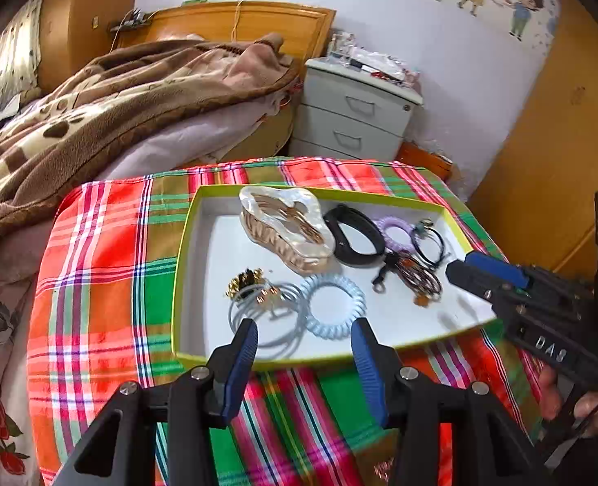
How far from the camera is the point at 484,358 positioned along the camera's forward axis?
0.177m

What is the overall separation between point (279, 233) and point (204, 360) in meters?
0.101

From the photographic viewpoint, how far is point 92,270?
155mm

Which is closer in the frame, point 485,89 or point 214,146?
point 214,146

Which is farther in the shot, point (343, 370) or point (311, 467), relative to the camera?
point (343, 370)

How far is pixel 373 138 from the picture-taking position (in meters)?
0.798

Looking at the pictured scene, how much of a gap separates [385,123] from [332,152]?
0.730 feet

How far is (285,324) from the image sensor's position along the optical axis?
17.0 centimetres

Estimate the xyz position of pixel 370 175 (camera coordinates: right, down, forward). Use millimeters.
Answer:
(98, -94, 328)

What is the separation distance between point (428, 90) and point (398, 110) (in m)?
0.502

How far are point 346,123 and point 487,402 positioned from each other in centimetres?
87.8

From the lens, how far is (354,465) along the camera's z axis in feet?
0.358

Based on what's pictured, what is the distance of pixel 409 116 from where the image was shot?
2.312 feet

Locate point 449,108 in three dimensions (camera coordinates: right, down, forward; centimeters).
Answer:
(74.8, -69.2, 96.4)

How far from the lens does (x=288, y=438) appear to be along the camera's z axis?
11.9cm

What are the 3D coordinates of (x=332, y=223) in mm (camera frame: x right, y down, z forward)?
(30, -18, 223)

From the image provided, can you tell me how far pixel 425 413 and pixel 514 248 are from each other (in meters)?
1.087

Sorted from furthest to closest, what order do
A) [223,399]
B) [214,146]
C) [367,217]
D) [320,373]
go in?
[214,146]
[367,217]
[320,373]
[223,399]

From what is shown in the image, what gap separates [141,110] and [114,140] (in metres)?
0.093

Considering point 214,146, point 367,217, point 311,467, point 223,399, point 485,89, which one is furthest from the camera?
point 485,89

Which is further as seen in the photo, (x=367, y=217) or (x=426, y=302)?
(x=367, y=217)

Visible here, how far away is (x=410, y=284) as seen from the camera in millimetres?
210

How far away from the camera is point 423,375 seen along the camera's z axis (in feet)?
0.227
